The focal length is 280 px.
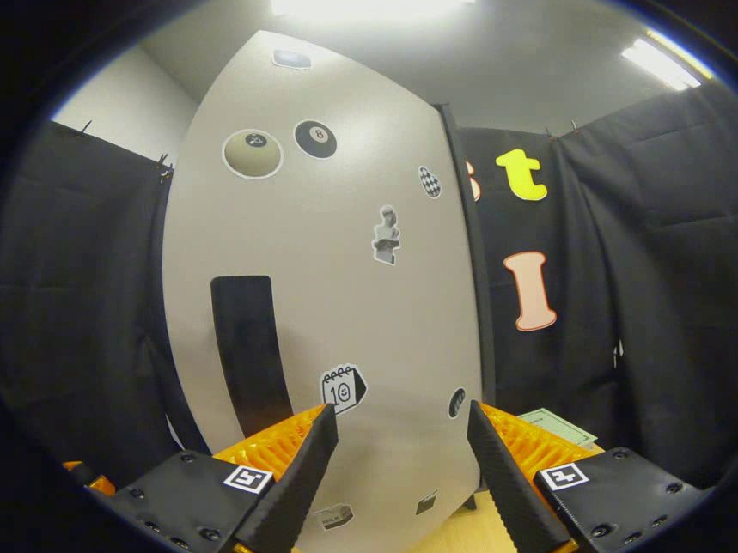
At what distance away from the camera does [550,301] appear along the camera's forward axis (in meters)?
0.809

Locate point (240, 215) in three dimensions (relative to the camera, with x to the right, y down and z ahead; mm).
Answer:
(-80, -44, 154)

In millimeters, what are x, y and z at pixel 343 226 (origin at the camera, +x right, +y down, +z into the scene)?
(-20, -44, 210)

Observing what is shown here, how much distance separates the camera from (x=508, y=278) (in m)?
0.838

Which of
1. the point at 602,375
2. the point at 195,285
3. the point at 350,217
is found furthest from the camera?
the point at 602,375

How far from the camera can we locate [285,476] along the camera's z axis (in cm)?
7.0

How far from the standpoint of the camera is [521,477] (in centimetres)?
5.8

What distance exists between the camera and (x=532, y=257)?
84.3 centimetres

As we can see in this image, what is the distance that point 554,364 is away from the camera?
77.3 centimetres

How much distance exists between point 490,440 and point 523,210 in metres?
1.006

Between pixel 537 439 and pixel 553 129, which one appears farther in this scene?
pixel 553 129

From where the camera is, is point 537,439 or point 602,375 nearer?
point 537,439

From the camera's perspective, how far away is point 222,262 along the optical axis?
0.144m

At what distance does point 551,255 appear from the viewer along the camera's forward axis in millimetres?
836

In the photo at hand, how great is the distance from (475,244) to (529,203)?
2.457 feet

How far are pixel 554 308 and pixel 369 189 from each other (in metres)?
0.888

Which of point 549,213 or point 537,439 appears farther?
point 549,213

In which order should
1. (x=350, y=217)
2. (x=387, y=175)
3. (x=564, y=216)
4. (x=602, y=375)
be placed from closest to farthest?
(x=350, y=217) → (x=387, y=175) → (x=602, y=375) → (x=564, y=216)

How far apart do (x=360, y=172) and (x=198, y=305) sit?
18.1cm

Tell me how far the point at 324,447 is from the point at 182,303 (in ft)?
0.374

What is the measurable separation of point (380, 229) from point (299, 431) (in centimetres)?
18.9

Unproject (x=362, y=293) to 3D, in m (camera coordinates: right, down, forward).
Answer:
(-0.005, 0.015, 0.214)

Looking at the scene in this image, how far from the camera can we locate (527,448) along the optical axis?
78 mm
